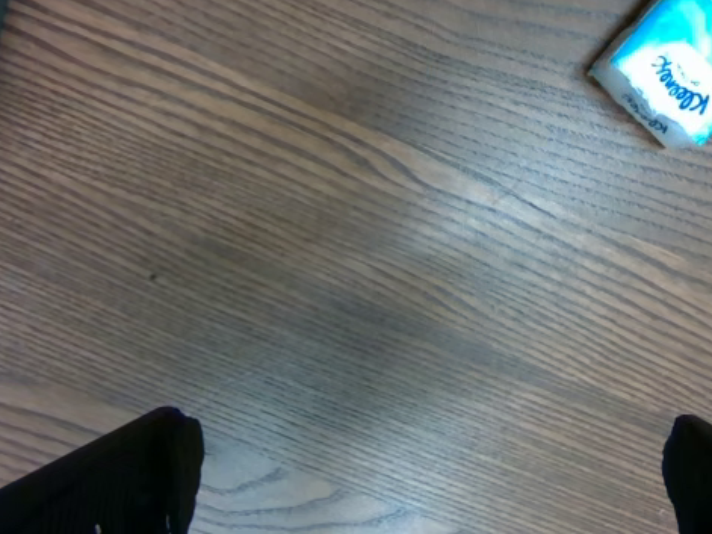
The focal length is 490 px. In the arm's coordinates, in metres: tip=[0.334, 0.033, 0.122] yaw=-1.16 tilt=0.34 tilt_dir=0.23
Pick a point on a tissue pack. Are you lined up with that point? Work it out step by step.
Tissue pack: at (696, 52)
Where the gripper would land: (408, 302)
Error right in the picture ~ 0.110 m
Error up in the picture ~ 0.104 m
Picture right, in the arm's axes = (cos(yaw), sin(yaw)) = (cos(-1.16), sin(-1.16)) = (0.399, -0.917)
Picture up, in the arm's axes = (-sin(yaw), cos(yaw)) = (0.917, 0.399)
Move = error right * picture right + error up * picture up = 0.110 * (0.399, -0.917) + 0.104 * (0.917, 0.399) = (0.139, -0.059) m
Target = tip + move = (0.334, 0.033) + (0.139, -0.059) = (0.473, -0.026) m
Length of the move = sqrt(0.139**2 + (-0.059)**2) = 0.151 m
Lined up (within 0.02 m)? 0.151 >= 0.02, so no
